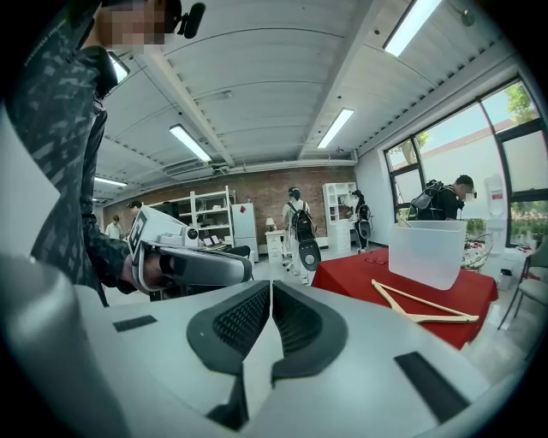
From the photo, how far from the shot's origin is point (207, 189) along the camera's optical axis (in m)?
3.930

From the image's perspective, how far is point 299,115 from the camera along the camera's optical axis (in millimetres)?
2103

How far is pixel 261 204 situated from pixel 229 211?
110.7 centimetres

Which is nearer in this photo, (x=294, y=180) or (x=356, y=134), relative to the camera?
(x=356, y=134)

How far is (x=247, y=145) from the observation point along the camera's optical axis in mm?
3024

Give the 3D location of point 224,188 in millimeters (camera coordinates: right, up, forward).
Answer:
(-1497, 911, 3934)

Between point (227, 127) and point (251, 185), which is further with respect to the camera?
point (251, 185)

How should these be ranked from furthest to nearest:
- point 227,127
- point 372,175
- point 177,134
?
point 372,175, point 227,127, point 177,134

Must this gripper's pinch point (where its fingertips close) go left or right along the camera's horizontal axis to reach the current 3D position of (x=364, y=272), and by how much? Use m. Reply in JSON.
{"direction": "right", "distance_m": 0.521}

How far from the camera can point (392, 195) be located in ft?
9.030

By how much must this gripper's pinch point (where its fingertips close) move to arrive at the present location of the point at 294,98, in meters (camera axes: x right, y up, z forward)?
(0.380, 1.992, 1.565)

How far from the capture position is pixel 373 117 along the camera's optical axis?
1.918 metres

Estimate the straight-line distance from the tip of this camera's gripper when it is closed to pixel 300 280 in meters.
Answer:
2.364

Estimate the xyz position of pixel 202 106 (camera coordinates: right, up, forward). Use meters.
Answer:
(-1.115, 1.780, 1.557)

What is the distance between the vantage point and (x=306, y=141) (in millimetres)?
2718

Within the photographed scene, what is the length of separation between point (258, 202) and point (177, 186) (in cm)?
293.8

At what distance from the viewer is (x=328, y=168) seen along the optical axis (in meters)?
3.989

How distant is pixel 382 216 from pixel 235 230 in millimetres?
4039

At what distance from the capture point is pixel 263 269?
292.6 centimetres

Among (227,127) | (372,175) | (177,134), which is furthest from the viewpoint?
(372,175)

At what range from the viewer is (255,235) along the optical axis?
3325mm

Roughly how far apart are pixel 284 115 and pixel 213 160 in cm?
240.6

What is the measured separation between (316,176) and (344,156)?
1.343 meters

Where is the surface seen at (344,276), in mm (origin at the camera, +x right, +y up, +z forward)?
(393, -323, 618)

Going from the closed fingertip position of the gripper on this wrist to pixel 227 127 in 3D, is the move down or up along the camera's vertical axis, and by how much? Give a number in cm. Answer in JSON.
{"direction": "up", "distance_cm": 186.2}

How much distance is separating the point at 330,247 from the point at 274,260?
6.088 ft

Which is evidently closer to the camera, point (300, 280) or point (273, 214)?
point (300, 280)
